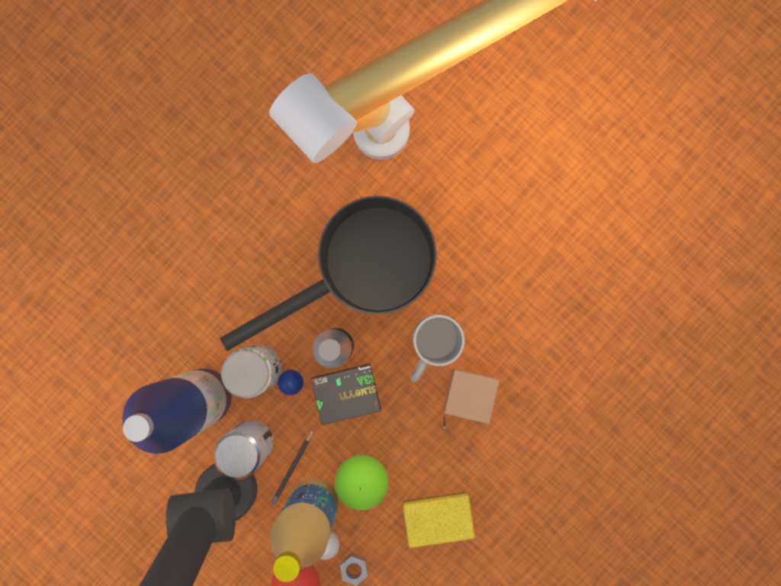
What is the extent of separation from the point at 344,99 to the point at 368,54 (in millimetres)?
398

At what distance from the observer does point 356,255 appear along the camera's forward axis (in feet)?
3.944

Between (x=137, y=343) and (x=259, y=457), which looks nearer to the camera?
(x=259, y=457)

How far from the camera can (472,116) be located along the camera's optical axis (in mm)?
1208

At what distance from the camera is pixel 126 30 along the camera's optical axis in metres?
1.215

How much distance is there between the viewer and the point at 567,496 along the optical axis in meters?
1.197

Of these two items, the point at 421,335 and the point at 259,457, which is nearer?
the point at 259,457

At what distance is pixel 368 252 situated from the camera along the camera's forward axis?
120.2cm

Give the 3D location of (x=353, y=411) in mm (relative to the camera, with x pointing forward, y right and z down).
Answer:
(1175, -56, 179)

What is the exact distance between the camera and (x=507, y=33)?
3.116ft

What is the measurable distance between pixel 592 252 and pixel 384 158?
13.86 inches

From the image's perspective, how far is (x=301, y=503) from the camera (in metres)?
1.045

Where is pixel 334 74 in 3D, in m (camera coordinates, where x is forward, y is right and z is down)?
(1.211, -0.087, -0.340)

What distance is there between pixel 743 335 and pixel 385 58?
717 millimetres

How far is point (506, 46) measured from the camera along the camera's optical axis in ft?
3.968

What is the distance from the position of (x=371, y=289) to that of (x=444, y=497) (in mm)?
336

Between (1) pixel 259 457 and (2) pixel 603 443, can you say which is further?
(2) pixel 603 443
